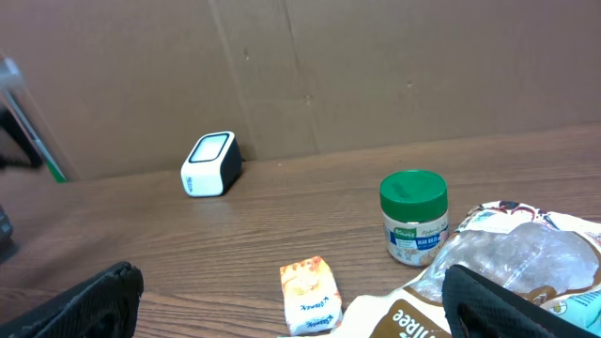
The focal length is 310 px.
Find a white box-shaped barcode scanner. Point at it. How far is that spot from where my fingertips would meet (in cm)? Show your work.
Where the fingertips would meet: at (297, 279), depth ≈ 9.5 cm
White box-shaped barcode scanner: at (211, 168), depth ≈ 56.7 cm
Ahead = object depth − fingertip depth = 56.7 − 9.5 = 47.2 cm
Right of the fingertips ≈ -16.0 cm
Down from the fingertips ≈ -3.3 cm
Total distance = √(ahead² + right² + down²) = √(47.2² + (-16.0)² + (-3.3)²) = 49.9 cm
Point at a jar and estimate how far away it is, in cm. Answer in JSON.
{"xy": [414, 202], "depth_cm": 28.9}
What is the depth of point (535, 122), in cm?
52.6
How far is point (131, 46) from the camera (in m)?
0.660
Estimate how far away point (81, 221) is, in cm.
62.7
